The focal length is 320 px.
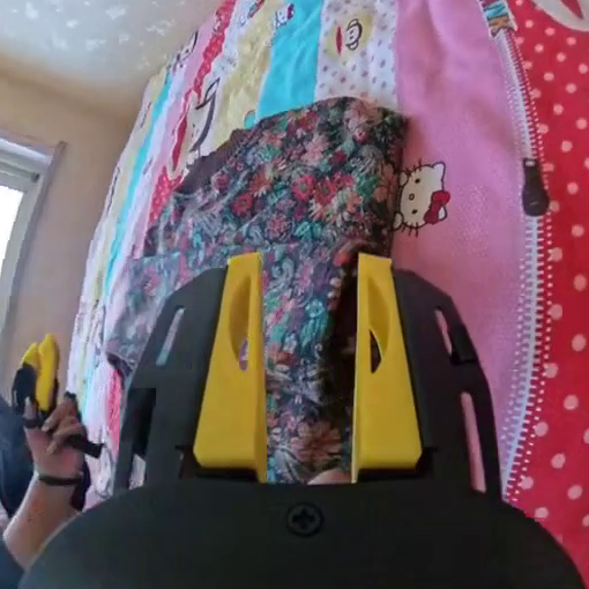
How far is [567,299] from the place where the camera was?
0.416 ft

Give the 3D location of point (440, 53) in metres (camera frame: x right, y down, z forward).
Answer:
(0.120, -0.196, 0.202)

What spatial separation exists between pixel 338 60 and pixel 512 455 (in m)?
0.383

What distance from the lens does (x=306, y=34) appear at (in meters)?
0.336

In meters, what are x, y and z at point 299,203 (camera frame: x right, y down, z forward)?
(0.004, -0.074, 0.256)

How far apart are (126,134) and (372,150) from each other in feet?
4.568

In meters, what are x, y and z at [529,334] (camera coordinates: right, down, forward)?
(0.120, 0.022, 0.139)

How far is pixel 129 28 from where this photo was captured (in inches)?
27.32

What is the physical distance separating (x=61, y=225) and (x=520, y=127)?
4.870 feet

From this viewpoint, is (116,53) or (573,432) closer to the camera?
(573,432)

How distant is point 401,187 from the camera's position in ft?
0.715

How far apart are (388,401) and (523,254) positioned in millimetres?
136

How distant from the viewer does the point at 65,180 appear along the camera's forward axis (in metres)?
1.088

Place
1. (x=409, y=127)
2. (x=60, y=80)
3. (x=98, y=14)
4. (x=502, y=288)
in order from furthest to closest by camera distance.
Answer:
1. (x=60, y=80)
2. (x=98, y=14)
3. (x=409, y=127)
4. (x=502, y=288)

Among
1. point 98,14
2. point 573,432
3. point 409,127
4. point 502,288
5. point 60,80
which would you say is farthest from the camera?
point 60,80

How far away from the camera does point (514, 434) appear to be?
13.4cm

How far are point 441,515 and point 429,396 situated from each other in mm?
30

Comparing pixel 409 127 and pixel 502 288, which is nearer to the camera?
pixel 502 288

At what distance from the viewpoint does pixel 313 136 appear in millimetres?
275

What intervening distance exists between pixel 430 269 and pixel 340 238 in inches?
2.45

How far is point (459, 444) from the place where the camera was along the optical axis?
0.062 m

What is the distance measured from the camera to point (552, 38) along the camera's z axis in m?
0.132
